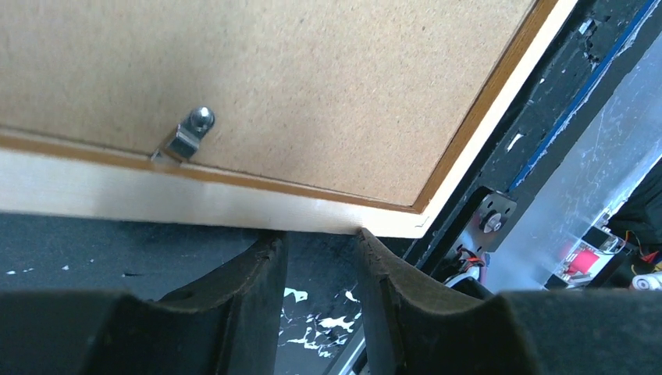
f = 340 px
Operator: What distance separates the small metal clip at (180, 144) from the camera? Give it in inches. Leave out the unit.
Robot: 3.9
